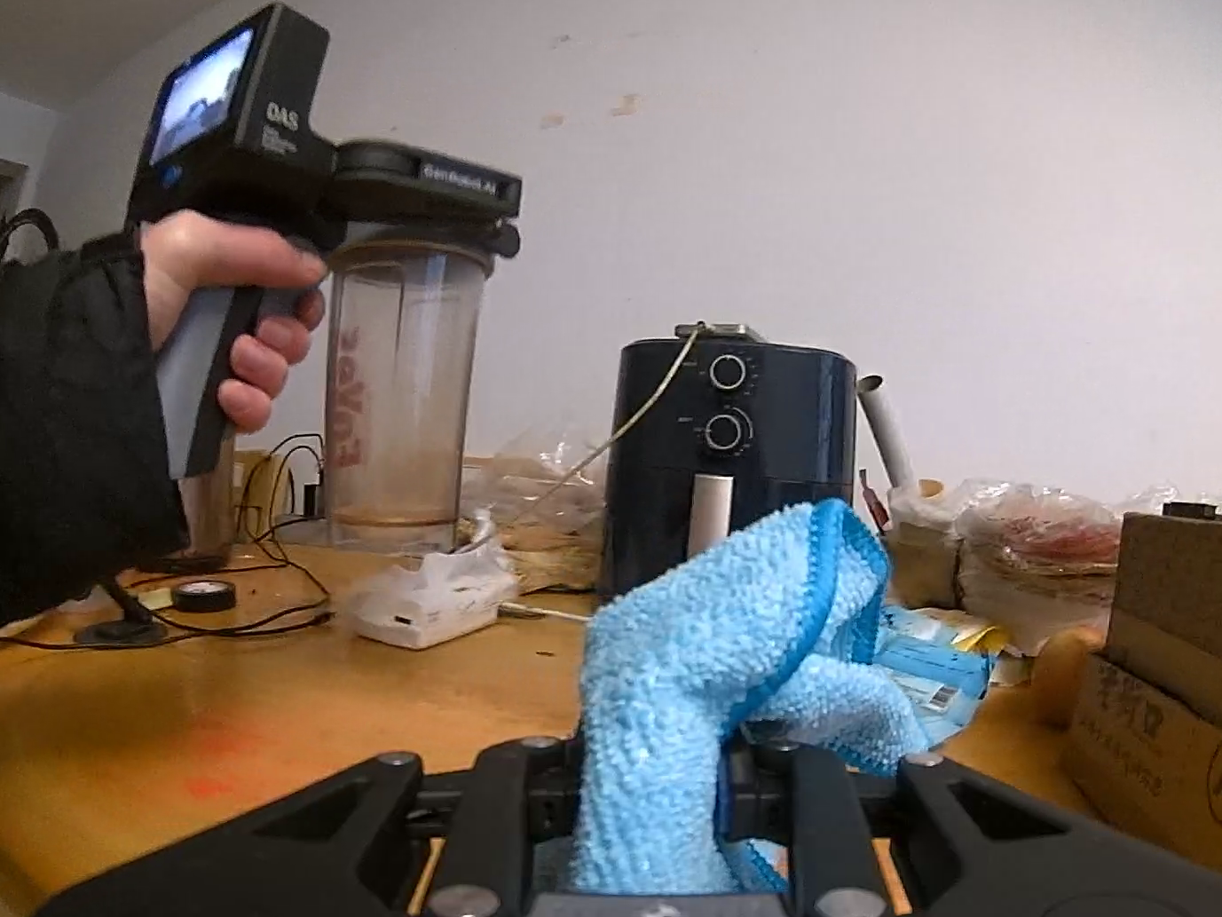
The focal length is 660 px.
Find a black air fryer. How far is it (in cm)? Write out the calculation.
Location: (751, 432)
Edge pixels: (610, 457), (852, 477)
Span in pixels = sqrt((852 - 610)**2 + (477 - 457)**2) = 243 px
True span ~ 24.4 cm
Depth = focal length * true span / span in pixels = 660 * 24.4 / 243 = 66.3 cm
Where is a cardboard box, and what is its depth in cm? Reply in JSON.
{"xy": [1170, 777], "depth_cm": 22.5}
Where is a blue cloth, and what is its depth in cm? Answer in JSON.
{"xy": [766, 628], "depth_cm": 9.9}
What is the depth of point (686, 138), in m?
1.000
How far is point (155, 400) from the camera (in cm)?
15.8
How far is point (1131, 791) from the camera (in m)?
0.256
